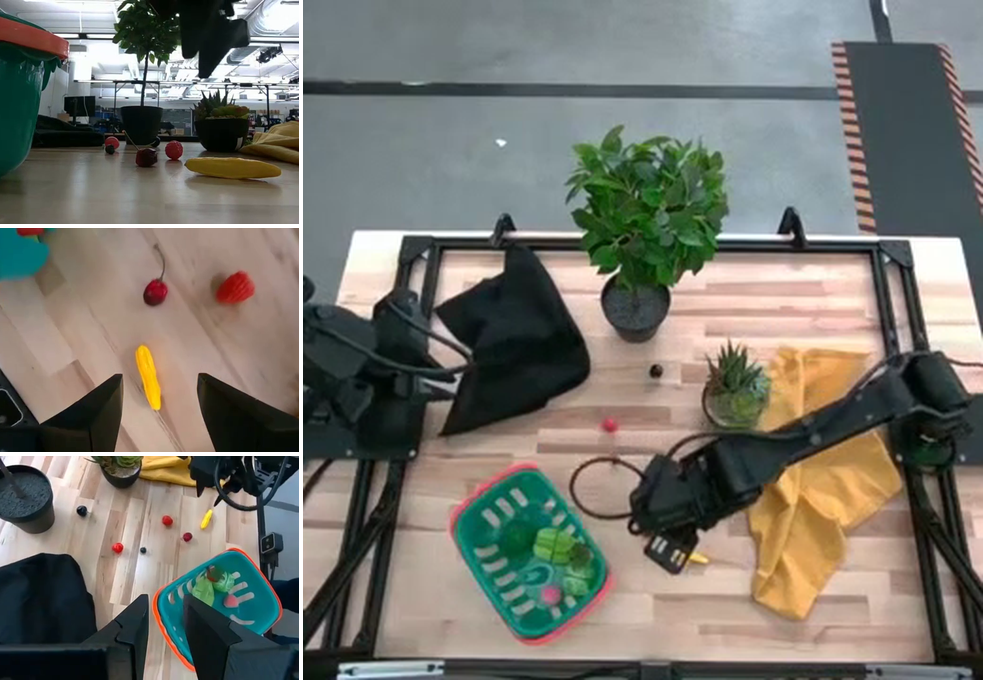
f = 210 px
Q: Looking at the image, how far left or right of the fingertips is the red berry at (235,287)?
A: From here, 0.061 m right.
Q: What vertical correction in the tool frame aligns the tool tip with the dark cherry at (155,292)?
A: I'd say 0.035 m up.
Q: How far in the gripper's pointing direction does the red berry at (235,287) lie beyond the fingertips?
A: Looks like 0.073 m.
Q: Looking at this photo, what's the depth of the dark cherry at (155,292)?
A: Estimated at 0.178 m.
